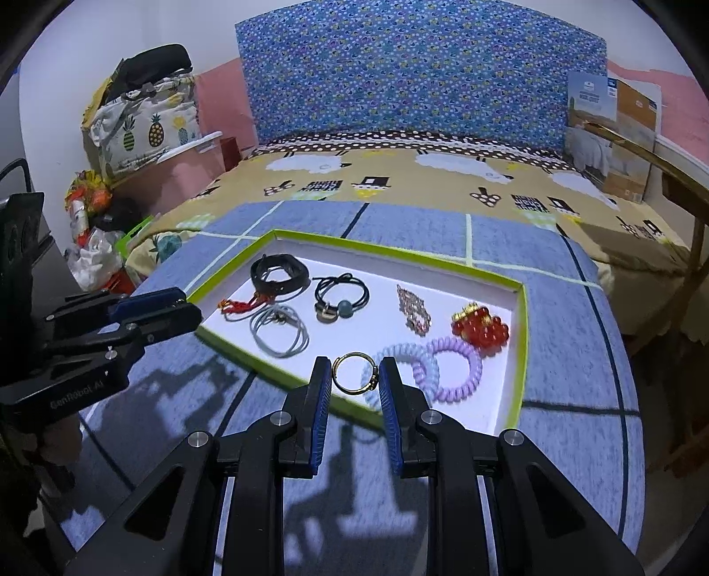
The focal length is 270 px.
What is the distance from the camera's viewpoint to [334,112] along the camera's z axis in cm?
114.5

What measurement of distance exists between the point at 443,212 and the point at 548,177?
78.3 centimetres

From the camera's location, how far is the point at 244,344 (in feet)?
0.73

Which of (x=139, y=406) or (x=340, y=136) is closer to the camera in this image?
(x=139, y=406)

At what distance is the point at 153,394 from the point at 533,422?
0.31 m

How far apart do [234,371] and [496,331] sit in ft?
0.69

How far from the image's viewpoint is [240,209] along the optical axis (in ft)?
1.49

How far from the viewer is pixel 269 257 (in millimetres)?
288

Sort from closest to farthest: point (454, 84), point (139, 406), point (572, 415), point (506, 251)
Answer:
point (572, 415), point (139, 406), point (506, 251), point (454, 84)

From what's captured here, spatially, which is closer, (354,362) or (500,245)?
(354,362)

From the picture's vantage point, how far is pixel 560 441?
0.422 feet

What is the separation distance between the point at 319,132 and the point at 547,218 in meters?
1.18

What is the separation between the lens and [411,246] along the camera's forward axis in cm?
31.1

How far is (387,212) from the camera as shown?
15.02 inches

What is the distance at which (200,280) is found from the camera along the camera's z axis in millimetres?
303

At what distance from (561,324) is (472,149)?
106.6 centimetres

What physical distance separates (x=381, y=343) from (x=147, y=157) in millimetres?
1115

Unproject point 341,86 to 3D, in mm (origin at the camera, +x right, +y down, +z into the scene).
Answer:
(-54, -1031, 1042)

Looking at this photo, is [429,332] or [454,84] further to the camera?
[454,84]

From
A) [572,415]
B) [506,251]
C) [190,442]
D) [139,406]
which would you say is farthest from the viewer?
[506,251]

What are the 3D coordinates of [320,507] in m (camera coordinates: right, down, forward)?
(-0.019, 0.124, 0.125)

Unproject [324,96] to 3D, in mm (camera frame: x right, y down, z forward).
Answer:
(-142, -1008, 1093)

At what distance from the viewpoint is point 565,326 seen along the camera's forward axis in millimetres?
200
